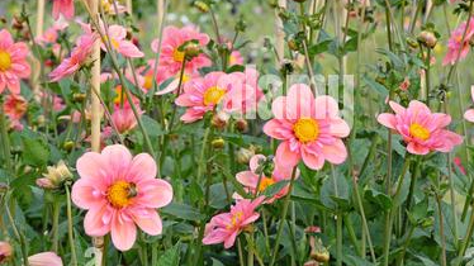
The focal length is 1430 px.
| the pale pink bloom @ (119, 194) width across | 0.10 metres |
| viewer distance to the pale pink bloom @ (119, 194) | 1.41 metres |
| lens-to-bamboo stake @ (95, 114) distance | 1.59 metres |
